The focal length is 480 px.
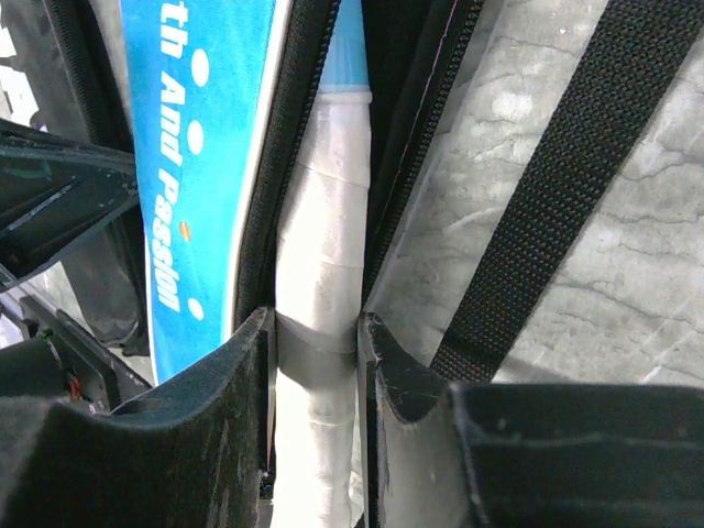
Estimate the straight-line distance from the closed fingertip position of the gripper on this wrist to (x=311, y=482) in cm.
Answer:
5.1

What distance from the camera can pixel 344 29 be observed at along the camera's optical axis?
0.115 meters

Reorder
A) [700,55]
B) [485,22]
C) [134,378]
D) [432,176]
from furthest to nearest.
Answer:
[134,378], [432,176], [485,22], [700,55]

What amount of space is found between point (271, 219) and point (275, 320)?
0.031 metres

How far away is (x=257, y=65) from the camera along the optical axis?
136mm

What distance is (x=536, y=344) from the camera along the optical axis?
134mm

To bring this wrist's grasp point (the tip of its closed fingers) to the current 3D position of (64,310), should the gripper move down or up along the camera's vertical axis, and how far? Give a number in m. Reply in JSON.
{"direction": "down", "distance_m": 0.025}

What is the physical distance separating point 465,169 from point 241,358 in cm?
7.9

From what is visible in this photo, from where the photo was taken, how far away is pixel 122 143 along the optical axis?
249 mm

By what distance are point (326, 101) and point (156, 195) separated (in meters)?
0.113

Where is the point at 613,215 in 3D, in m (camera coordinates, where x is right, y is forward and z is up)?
(0.061, 0.112, 0.011)

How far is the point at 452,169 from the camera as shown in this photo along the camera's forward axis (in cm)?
13.6

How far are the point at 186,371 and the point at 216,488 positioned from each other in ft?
0.106

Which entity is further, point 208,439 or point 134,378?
point 134,378

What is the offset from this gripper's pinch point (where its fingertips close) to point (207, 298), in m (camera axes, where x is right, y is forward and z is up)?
(-0.049, 0.039, 0.004)

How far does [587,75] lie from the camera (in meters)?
0.107

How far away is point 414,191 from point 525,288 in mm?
43

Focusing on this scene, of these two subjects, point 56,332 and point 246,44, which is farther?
point 56,332

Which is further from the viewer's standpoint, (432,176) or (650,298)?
(432,176)

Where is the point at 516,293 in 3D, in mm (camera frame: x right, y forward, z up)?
(45, 133, -8)

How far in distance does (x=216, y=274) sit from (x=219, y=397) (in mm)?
109

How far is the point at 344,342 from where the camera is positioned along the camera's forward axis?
13.9 cm

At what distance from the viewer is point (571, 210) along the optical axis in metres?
0.118

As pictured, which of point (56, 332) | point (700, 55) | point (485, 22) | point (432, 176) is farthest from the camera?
point (56, 332)

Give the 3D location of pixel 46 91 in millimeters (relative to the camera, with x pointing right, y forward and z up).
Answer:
(-165, 251, 93)

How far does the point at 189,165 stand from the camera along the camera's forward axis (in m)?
0.177

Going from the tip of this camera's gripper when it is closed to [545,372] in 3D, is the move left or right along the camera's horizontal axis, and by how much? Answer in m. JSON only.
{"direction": "right", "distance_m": 0.063}
